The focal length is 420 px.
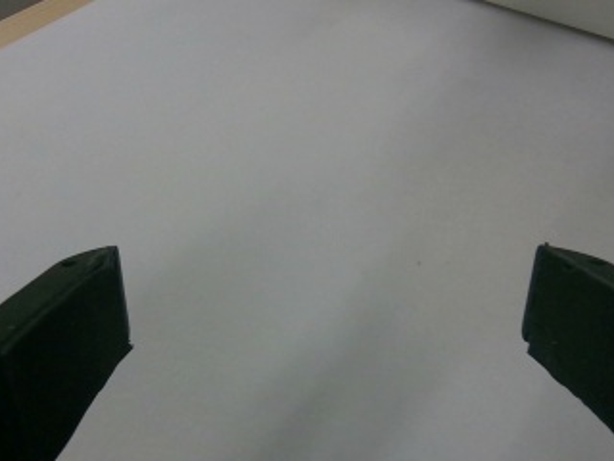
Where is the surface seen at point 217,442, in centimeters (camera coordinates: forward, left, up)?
(15.6, 3.4, -8.0)

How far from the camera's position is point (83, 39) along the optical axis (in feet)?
1.06

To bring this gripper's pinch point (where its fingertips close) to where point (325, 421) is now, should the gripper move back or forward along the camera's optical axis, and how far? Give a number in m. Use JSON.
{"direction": "forward", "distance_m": 0.045}

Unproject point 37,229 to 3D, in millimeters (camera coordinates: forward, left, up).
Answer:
(217, 145, 1)

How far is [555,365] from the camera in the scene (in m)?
0.09

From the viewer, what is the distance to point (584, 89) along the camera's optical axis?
26.0 centimetres

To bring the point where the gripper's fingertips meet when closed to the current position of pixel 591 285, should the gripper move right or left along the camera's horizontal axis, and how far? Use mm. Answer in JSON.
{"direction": "right", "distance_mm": 47}

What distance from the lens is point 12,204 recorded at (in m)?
0.23

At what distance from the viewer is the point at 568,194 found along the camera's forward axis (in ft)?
0.71

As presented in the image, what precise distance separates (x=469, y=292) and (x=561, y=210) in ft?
0.23

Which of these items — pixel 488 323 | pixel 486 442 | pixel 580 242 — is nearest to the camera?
pixel 486 442

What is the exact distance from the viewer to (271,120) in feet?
0.84

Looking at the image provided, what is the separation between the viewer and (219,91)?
276 mm

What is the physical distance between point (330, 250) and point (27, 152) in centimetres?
20.0

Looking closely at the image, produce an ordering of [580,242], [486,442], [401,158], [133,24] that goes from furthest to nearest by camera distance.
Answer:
[133,24] > [401,158] > [580,242] > [486,442]

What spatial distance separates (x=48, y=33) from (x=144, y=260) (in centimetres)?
25.4

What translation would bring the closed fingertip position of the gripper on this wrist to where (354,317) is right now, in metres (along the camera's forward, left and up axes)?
(0.069, -0.015, -0.030)

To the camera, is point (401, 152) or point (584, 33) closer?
point (401, 152)

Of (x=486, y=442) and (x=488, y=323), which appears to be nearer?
(x=486, y=442)

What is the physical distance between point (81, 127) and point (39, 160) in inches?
1.32

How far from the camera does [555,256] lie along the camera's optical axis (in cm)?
8.7

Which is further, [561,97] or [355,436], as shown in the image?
[561,97]

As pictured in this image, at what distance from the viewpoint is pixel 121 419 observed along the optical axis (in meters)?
0.16

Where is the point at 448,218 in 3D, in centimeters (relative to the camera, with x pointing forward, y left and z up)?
(21.0, -7.0, 0.6)

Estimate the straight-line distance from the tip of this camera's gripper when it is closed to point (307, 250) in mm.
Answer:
90

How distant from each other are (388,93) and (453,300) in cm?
14.4

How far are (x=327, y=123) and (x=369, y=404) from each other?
161 millimetres
